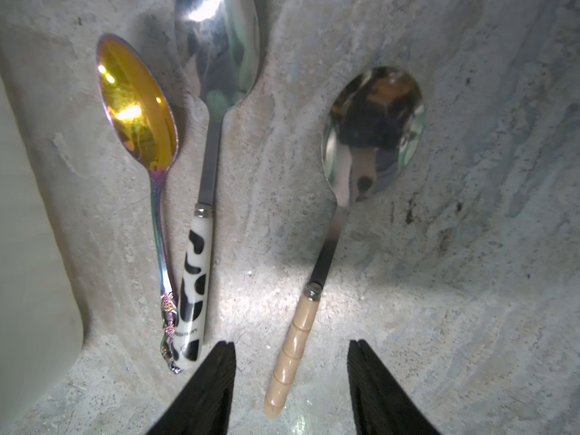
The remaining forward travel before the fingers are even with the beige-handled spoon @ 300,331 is 0.8 inches.
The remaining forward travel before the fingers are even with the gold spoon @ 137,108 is 1.7 inches.
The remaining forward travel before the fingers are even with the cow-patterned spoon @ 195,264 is 1.3 inches.
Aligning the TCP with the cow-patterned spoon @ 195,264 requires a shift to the left.
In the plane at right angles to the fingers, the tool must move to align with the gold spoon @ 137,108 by 2.4 inches to the left and 3.1 inches up.
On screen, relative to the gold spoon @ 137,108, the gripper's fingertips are lower.
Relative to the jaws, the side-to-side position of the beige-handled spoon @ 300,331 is 0.3 inches to the right.
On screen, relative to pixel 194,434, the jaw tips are higher.
